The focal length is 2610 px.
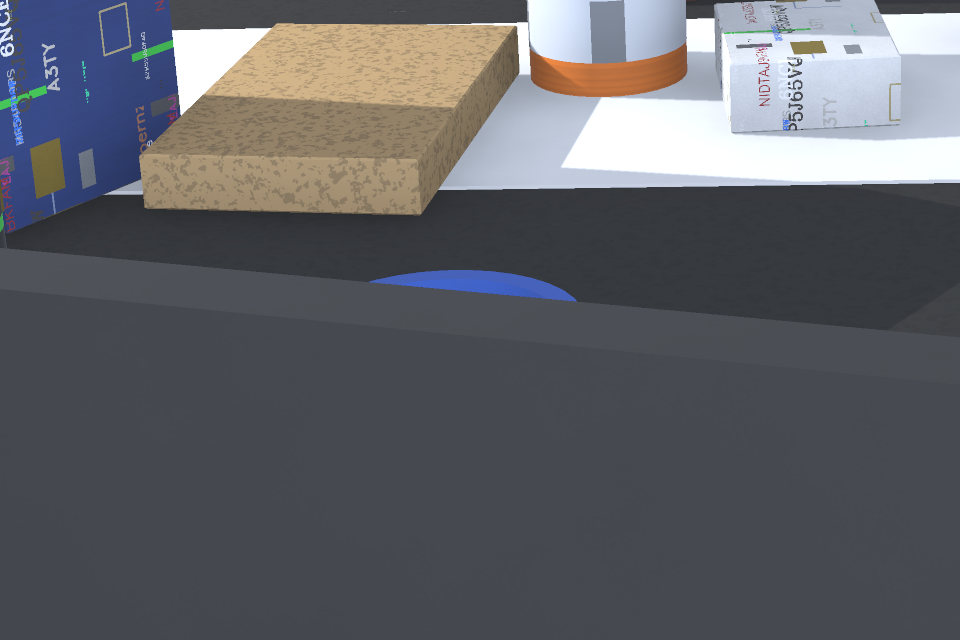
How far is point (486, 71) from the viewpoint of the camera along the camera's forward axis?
1093 mm

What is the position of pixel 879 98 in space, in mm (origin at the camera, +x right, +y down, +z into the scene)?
(162, -90, 1057)

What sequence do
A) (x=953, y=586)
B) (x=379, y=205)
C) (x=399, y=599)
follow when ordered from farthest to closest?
(x=379, y=205) → (x=399, y=599) → (x=953, y=586)

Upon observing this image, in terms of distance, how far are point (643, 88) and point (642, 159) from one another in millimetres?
88

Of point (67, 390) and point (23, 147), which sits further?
point (23, 147)

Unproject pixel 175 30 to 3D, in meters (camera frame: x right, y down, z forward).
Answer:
(-0.146, -0.139, 1.256)

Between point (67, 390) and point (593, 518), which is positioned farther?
point (67, 390)

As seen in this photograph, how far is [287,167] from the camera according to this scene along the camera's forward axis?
1.00 metres

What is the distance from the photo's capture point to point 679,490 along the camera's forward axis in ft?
1.52

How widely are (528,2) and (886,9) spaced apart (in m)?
0.19

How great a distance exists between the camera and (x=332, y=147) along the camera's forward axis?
1004mm

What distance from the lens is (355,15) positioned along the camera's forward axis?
126.8cm

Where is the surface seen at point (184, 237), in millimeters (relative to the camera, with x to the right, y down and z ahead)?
(-112, -31, 990)

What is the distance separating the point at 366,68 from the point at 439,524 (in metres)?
0.63

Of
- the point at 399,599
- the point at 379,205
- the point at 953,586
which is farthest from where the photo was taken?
the point at 379,205

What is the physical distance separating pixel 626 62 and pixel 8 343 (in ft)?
2.09

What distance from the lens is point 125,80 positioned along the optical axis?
1.03 metres

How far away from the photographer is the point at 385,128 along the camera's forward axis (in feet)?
3.35

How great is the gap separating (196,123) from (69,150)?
5.5cm

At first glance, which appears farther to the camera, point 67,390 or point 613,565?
point 67,390

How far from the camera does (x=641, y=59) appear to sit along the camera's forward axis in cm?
111.5

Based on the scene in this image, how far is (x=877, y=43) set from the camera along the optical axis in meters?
1.07

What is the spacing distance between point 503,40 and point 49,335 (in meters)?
0.64
